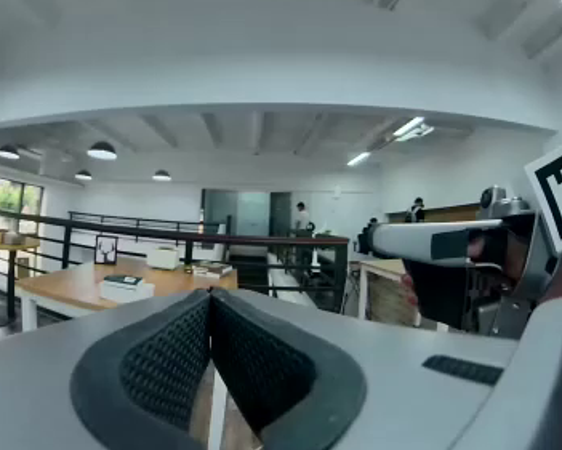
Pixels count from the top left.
> Any idea how far the spot at (124, 282) is from the spot at (381, 162)?
8.57 m
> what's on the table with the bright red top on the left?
the tabletop is wooden brown, not red; there are books, a framed picture and a pale box on it
> what depth is the spot at (381, 162) at
The spot at (381, 162) sits about 8.11 m away.
> Who's farther from the camera here, the spot at (306, 164) or the spot at (124, 282)?
The spot at (306, 164), by depth.
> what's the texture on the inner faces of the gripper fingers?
a dark, bumpy grid-like texture
> Camera distance of the spot at (87, 34)?
I'd estimate 1.69 m.
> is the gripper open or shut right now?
it's shut, with the tips of its two fingers touching.
